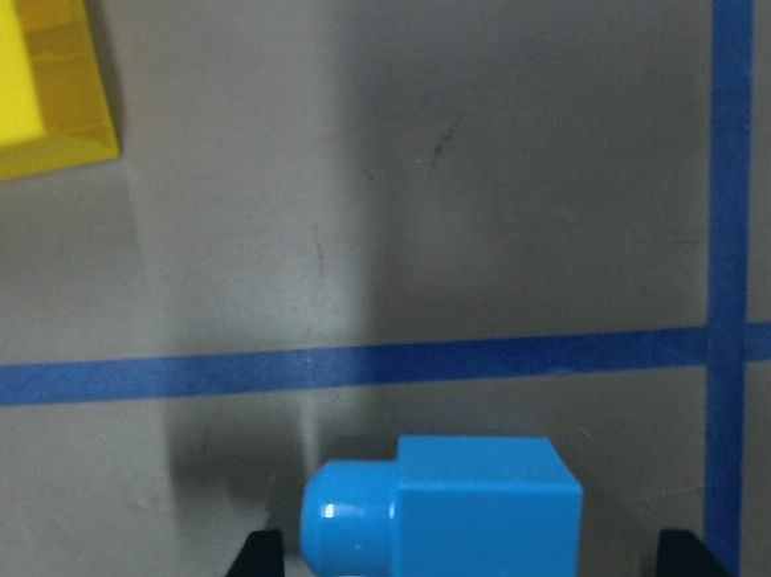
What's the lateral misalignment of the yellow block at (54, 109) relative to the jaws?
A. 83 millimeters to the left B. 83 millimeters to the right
A. 83 millimeters to the left

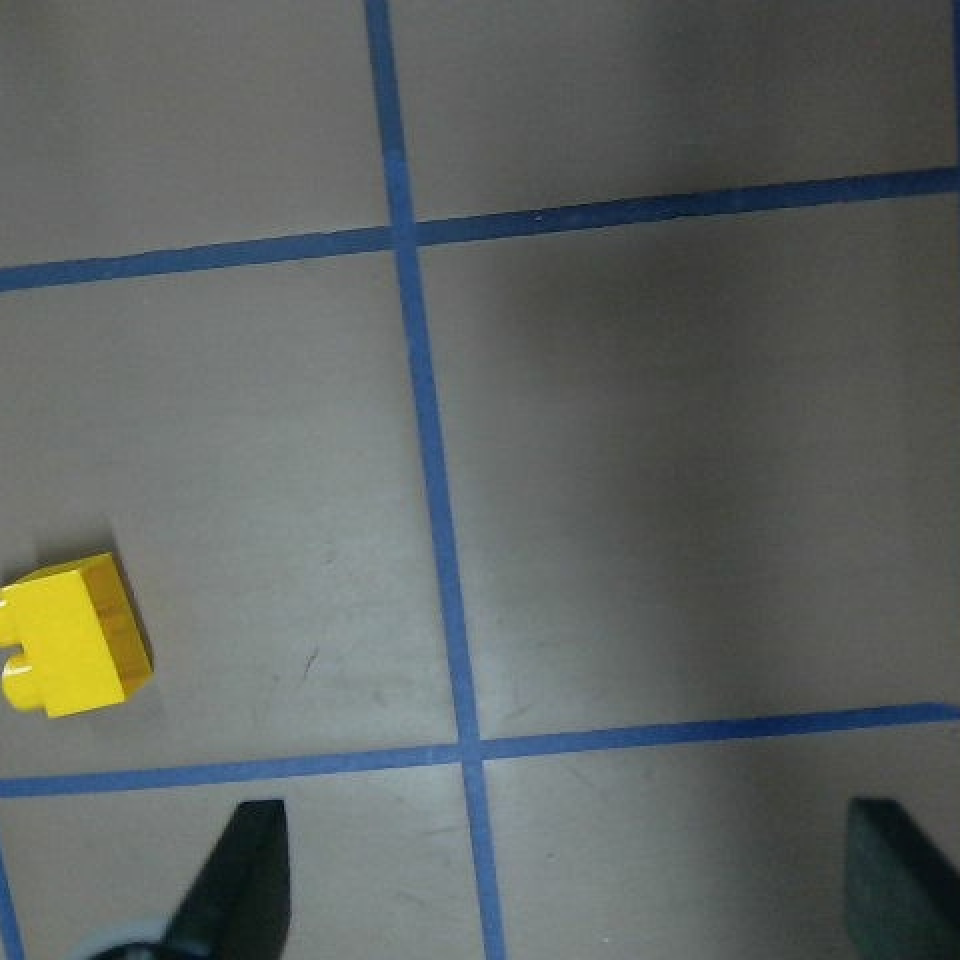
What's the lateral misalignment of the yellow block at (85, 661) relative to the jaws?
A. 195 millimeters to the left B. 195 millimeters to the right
A. 195 millimeters to the left

